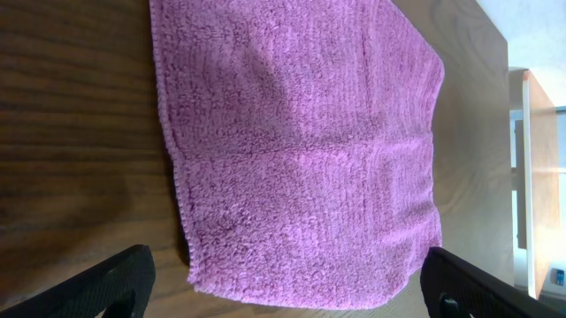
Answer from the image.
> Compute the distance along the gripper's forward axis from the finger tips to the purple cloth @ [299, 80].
Around 11.5 cm
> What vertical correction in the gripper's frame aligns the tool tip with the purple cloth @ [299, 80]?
Up by 3.7 cm
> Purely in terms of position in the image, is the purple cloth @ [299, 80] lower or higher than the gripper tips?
Higher
